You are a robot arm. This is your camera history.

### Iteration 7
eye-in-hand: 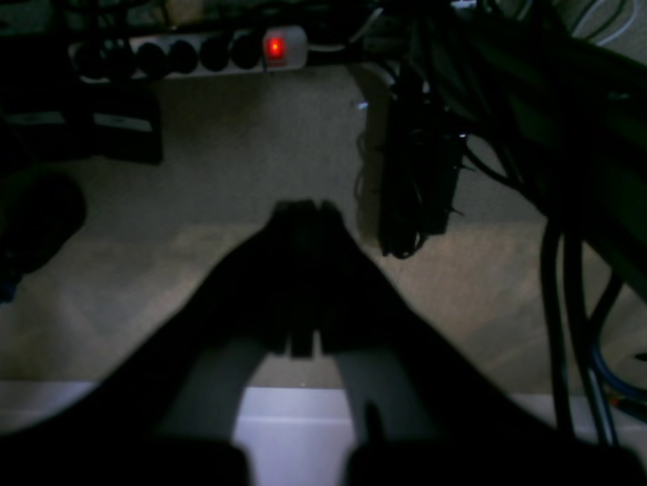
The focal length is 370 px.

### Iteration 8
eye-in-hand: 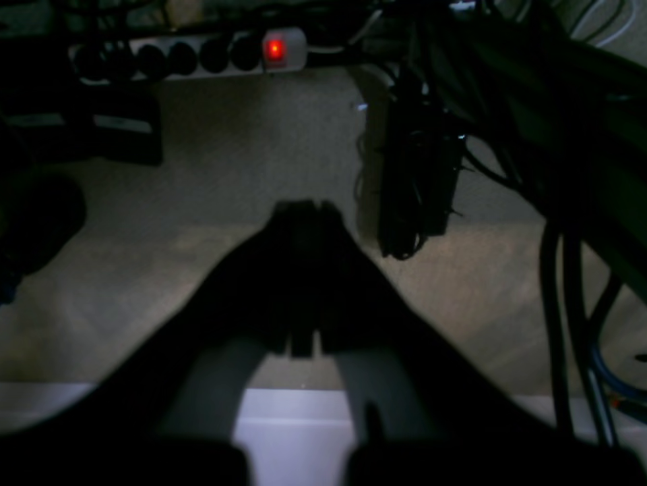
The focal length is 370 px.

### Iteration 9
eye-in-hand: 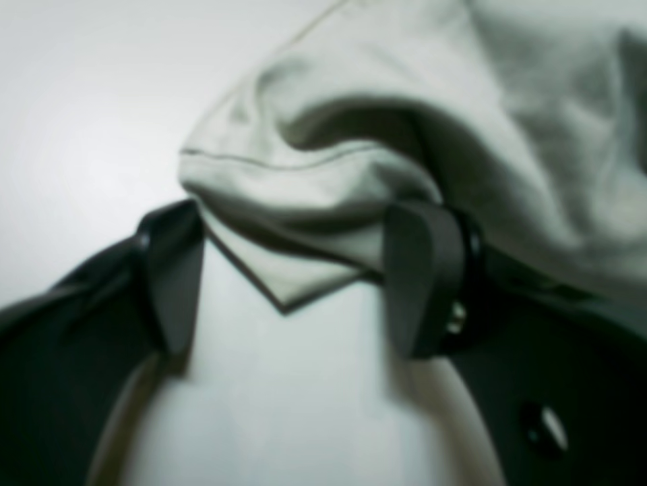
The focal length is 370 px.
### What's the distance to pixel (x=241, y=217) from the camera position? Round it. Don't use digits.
eleven centimetres

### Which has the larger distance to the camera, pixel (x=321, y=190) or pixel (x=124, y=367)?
pixel (x=321, y=190)

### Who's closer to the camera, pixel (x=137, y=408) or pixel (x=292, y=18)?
pixel (x=137, y=408)

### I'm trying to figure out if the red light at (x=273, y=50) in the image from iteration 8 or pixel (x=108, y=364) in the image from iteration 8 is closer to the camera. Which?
the red light at (x=273, y=50) in the image from iteration 8

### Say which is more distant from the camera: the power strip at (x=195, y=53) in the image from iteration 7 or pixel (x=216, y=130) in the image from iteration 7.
pixel (x=216, y=130) in the image from iteration 7

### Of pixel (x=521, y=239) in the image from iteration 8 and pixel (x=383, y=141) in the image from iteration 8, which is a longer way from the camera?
pixel (x=521, y=239) in the image from iteration 8

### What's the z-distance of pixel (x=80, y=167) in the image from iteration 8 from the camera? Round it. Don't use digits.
sixty-seven centimetres

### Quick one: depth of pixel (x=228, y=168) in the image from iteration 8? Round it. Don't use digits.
sixty-eight centimetres

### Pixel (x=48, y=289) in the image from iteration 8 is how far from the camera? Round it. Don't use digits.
eighty-five centimetres

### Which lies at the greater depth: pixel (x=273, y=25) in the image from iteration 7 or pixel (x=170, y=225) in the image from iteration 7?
pixel (x=170, y=225) in the image from iteration 7

